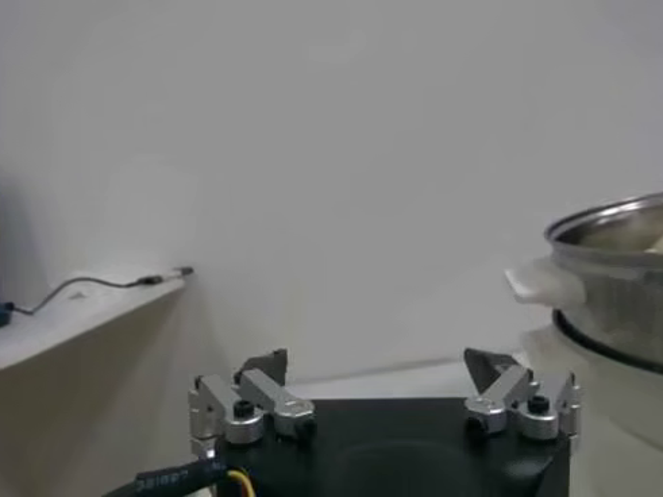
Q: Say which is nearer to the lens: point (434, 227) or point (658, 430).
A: Point (658, 430)
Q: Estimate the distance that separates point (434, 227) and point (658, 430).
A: 41.7 cm
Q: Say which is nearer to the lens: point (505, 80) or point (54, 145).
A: Point (505, 80)
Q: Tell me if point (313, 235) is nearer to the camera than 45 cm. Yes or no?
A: No
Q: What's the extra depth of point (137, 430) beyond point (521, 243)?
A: 17.1 cm
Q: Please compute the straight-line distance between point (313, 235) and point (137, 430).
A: 48.3 cm
